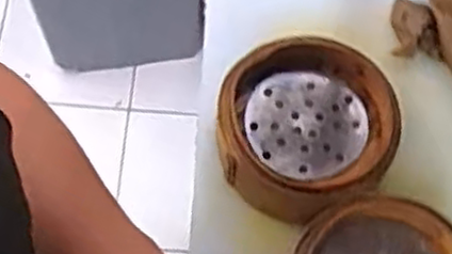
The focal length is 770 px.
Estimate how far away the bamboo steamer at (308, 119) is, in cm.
64.2
